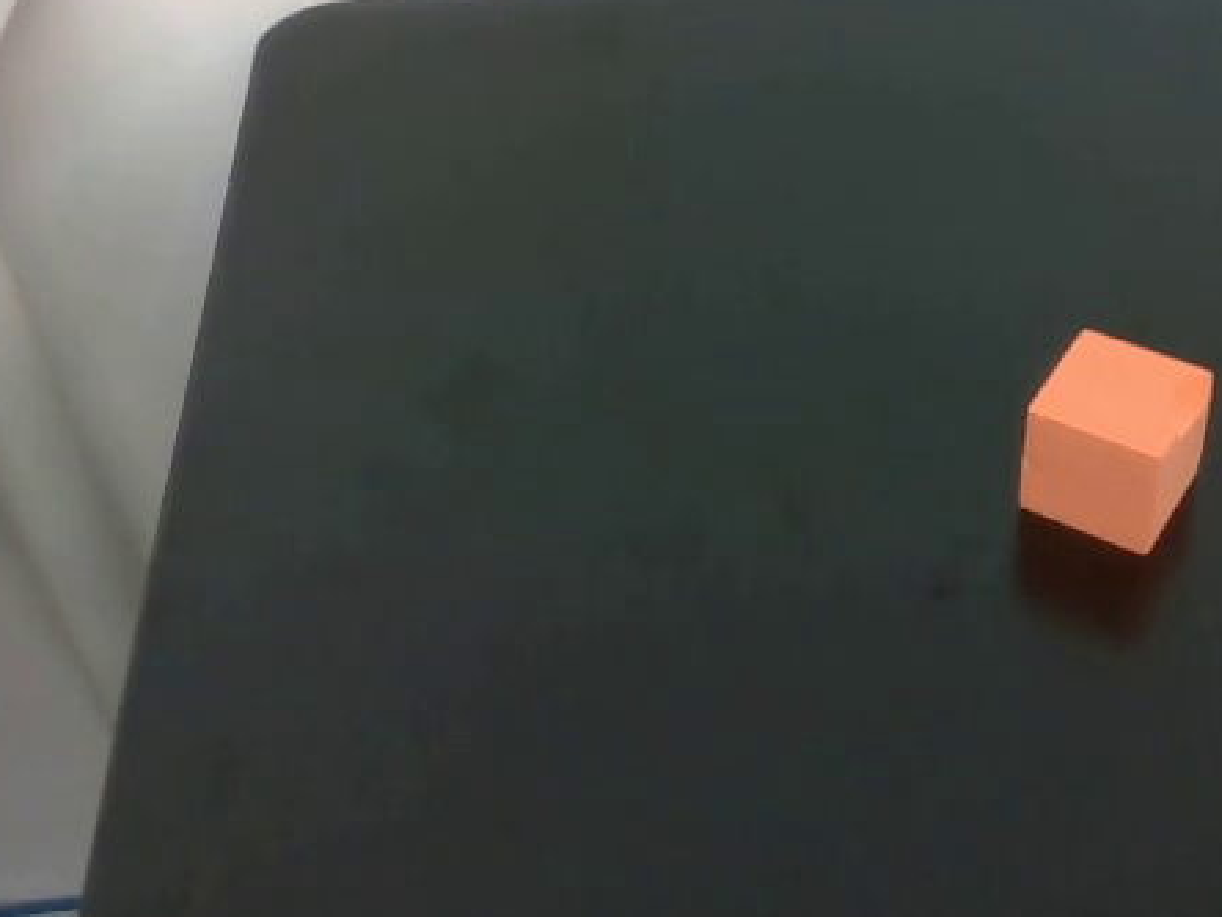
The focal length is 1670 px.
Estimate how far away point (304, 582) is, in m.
0.437
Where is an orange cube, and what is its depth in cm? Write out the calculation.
Location: (1118, 439)
Edge pixels: (1080, 533), (1144, 348)
Apparent span = √((1144 - 1080)² + (533 - 348)²) = 196 px
Actual span ≈ 5.1 cm
Depth = focal length × actual span / apparent span = 1670 × 5.1 / 196 = 43.5 cm
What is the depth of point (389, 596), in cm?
43.2
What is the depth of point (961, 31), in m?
0.626
